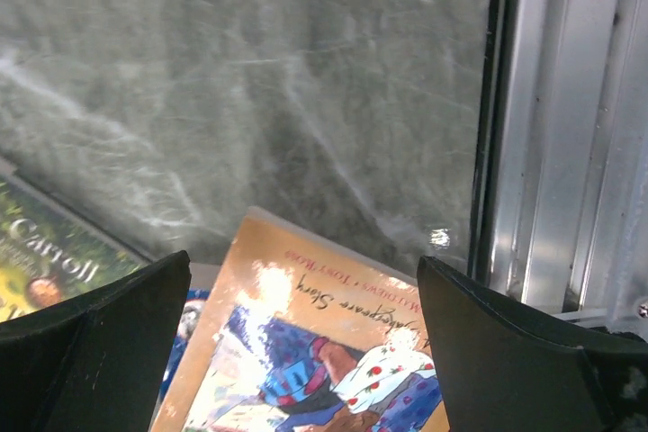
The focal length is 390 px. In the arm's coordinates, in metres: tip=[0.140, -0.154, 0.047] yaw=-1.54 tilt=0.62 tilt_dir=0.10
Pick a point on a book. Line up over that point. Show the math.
Book: pixel (308, 357)
Where the gripper would land: (303, 257)
Gap right in the image ≈ 0.001 m
Gap up in the image ≈ -0.047 m
Image right, in the arm's axes = (cos(yaw), sin(yaw)) = (cos(-1.54), sin(-1.54)) = (0.031, -1.000)
Image up, in the arm's axes = (-sin(yaw), cos(yaw)) = (1.000, 0.031)
Move = gap right * image right + gap up * image up = 0.001 * (0.031, -1.000) + (-0.047) * (1.000, 0.031) = (-0.047, -0.002) m
New position = tip + move = (0.140, -0.154) + (-0.047, -0.002) = (0.093, -0.156) m
Length of the move = sqrt((-0.047)^2 + (-0.002)^2) = 0.047 m
Lined up before moving (within 0.02 m)? 0.047 >= 0.02, so no
